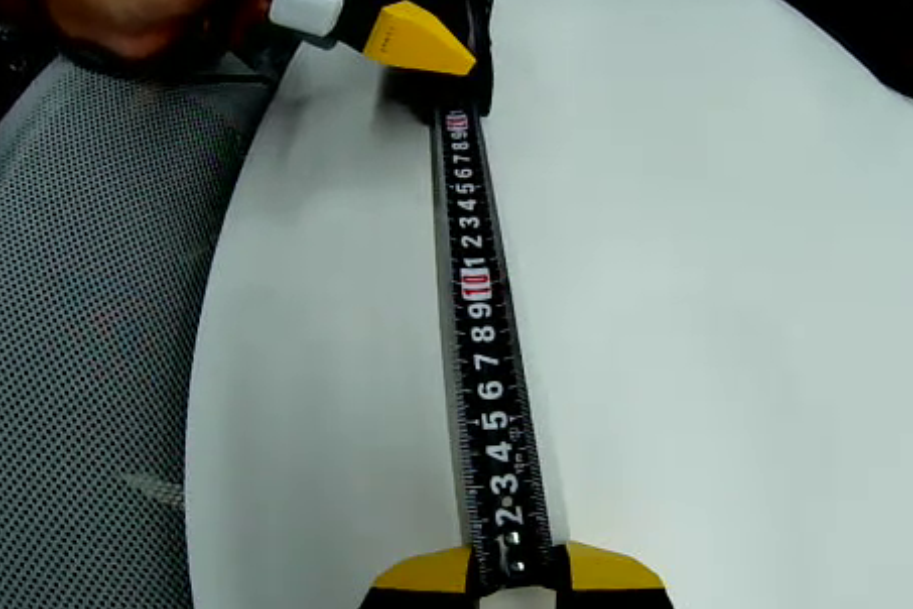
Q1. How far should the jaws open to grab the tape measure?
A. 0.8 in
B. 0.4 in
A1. A

